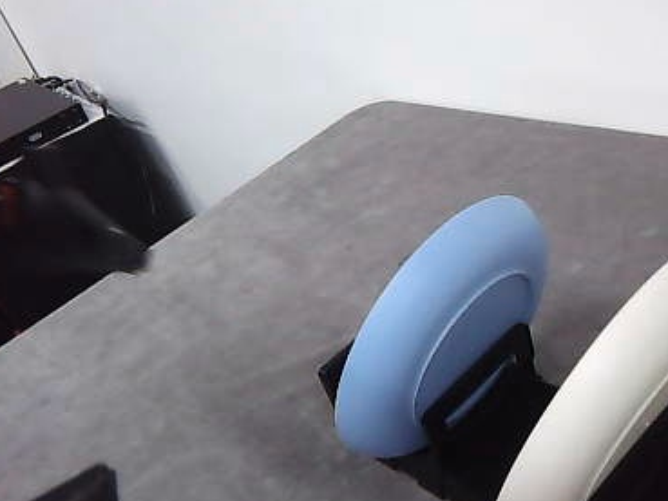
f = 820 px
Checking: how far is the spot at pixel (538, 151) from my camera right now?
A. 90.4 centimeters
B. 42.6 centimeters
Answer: A
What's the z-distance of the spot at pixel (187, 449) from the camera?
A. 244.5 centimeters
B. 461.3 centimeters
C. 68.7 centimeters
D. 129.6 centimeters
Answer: C
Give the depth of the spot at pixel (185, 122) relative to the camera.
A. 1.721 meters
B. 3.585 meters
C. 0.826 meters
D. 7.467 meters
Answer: A
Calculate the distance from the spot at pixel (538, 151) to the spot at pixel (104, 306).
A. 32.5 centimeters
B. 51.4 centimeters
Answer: B
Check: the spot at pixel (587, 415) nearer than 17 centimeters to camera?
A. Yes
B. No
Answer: B
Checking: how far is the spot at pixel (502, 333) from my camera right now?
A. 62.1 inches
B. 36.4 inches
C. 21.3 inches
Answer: C
